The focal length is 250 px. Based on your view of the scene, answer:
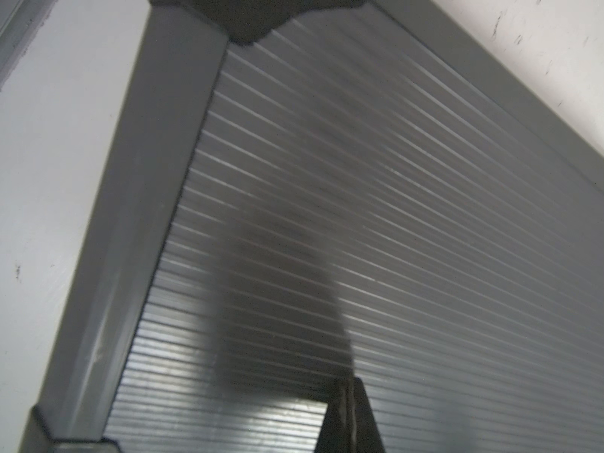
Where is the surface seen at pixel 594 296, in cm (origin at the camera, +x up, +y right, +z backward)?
(-3.5, 15.4, -12.1)

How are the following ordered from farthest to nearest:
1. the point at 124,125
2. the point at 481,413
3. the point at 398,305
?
the point at 481,413 → the point at 398,305 → the point at 124,125

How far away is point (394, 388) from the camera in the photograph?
10.0 cm

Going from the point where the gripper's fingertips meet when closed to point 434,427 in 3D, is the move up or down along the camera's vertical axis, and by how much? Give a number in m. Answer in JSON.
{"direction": "down", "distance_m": 0.035}

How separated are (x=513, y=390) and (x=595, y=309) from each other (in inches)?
2.43

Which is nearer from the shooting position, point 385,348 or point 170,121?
point 170,121

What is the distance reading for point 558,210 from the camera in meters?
0.10

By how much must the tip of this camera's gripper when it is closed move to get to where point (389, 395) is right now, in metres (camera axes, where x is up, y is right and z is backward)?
(-0.013, 0.028, -0.006)

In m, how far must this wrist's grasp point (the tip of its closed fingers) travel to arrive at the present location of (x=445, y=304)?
0.06

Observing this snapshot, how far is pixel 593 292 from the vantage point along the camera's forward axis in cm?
12.0

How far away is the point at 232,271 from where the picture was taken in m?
0.08

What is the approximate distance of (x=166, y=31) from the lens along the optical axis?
0.07 meters

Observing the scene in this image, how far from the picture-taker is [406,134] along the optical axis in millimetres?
84

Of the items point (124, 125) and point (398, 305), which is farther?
point (398, 305)

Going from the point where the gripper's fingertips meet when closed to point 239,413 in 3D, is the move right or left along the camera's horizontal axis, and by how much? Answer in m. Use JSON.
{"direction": "left", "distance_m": 0.028}

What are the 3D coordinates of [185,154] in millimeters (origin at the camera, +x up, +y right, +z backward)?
(18, -30, -69)

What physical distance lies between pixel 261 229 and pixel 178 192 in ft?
0.08

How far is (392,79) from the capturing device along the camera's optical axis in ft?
0.26

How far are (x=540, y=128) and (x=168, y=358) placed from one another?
0.504 ft

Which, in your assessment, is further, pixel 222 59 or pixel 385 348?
pixel 385 348

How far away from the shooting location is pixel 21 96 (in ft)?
0.43

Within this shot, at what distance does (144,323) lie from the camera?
0.07m

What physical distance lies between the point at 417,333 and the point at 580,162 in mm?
100

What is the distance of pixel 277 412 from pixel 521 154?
0.13 meters

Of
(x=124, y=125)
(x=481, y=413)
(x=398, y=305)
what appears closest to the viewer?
(x=124, y=125)

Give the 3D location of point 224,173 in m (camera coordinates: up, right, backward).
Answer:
(0.014, -0.021, -0.072)

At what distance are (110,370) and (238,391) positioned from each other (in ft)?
0.12
